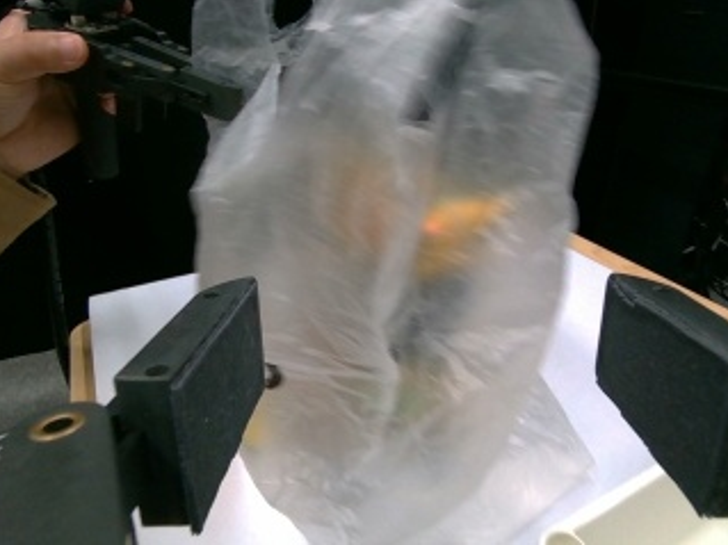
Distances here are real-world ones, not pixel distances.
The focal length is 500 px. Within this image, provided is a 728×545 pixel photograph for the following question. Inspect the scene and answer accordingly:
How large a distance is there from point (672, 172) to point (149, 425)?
5.449 ft

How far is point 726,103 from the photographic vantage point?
3.188ft

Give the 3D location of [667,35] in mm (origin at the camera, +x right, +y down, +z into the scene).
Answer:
(788, -616, 1237)

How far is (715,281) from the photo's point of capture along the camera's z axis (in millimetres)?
1670

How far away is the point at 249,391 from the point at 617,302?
0.232 ft

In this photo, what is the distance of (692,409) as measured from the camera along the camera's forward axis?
72 millimetres

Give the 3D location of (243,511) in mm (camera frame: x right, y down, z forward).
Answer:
(-72, 143, 299)

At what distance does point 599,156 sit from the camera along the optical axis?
1.437 m

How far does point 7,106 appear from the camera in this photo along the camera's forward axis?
12.70 inches

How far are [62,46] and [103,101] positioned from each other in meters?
0.046

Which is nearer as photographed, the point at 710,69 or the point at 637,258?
the point at 710,69

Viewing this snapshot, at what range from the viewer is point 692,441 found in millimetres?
72

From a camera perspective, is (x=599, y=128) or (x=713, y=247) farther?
(x=713, y=247)

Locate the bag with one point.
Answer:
(398, 169)

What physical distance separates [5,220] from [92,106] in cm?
11.2

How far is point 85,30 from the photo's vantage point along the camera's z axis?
319 mm

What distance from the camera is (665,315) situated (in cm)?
7.8

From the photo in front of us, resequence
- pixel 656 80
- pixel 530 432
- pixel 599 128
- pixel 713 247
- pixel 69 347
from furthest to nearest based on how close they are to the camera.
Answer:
pixel 713 247 → pixel 599 128 → pixel 656 80 → pixel 69 347 → pixel 530 432
